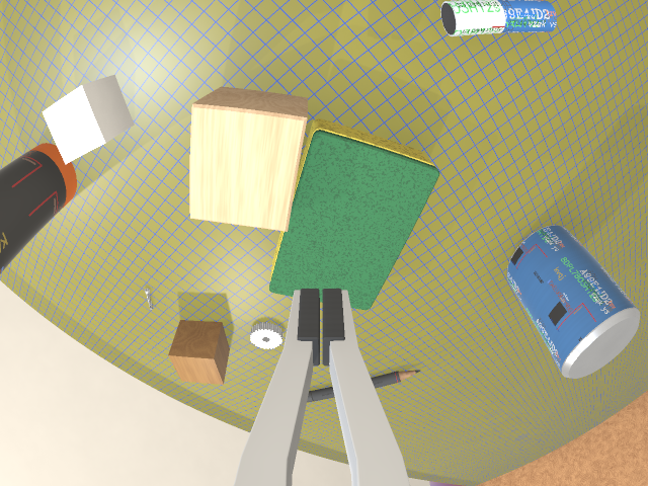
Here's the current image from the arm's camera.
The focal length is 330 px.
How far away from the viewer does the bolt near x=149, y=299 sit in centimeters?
25.9 centimeters.
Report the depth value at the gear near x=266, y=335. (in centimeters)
28.0 centimeters.
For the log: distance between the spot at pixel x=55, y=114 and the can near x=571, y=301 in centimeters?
34.2 centimeters.
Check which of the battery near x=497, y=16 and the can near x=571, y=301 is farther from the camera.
The can.
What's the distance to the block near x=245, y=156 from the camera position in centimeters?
14.1 centimeters.
